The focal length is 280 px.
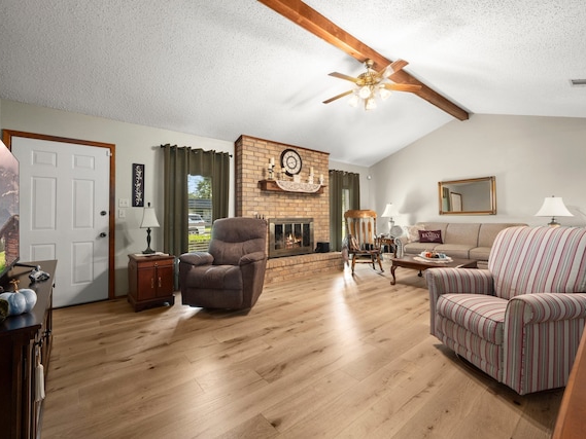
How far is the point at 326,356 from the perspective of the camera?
1.97m

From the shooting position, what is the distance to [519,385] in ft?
4.72

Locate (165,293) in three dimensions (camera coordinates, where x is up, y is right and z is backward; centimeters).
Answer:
(-83, -142, -313)

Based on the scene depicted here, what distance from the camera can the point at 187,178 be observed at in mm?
3955

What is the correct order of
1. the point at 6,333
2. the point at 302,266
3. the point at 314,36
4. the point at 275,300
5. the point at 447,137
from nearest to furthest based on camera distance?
the point at 6,333, the point at 314,36, the point at 275,300, the point at 302,266, the point at 447,137

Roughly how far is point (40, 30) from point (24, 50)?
1.09ft

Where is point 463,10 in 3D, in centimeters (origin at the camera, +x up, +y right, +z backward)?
(164, 134, -214)

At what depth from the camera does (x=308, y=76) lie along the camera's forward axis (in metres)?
3.33

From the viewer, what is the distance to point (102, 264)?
3432 millimetres

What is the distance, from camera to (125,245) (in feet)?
11.8

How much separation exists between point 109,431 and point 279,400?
813 mm

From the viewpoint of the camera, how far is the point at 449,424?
1314 millimetres

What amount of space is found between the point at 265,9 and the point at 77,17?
57.0 inches

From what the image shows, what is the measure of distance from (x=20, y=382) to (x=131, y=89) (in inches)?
119

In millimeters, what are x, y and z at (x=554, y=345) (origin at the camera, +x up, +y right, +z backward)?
(-688, 1419, -1467)

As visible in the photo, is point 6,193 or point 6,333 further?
point 6,193

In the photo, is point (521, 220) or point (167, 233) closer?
point (167, 233)

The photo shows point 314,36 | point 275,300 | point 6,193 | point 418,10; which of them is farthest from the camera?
point 275,300

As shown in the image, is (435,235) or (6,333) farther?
(435,235)

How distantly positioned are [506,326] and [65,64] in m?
3.97

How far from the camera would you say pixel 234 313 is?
9.41ft

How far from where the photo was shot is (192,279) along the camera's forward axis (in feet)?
9.40

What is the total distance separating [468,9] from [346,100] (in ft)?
6.45
